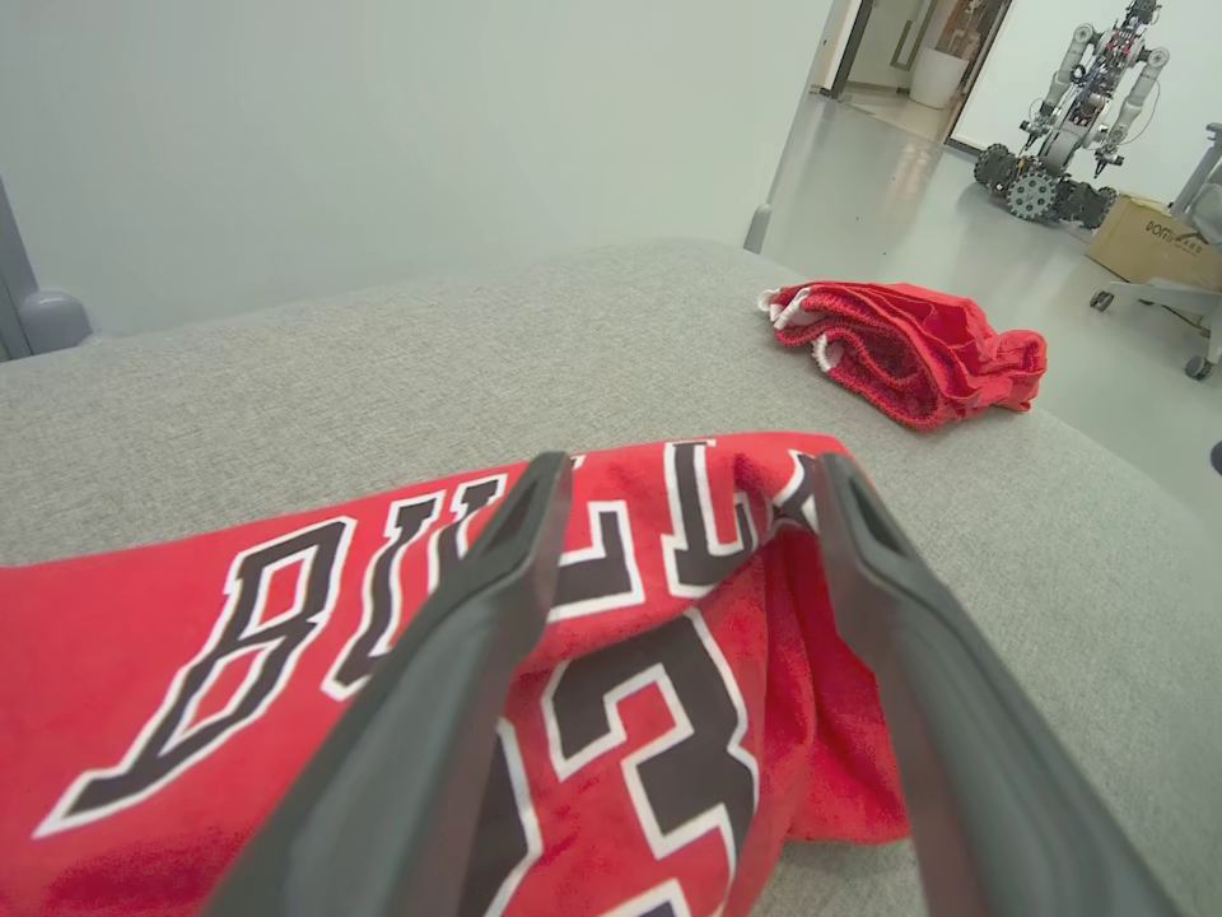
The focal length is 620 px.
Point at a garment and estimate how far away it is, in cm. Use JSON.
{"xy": [901, 339], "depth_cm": 34.7}
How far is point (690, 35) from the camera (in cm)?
75.7
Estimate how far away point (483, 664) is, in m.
0.071
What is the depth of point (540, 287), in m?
0.414
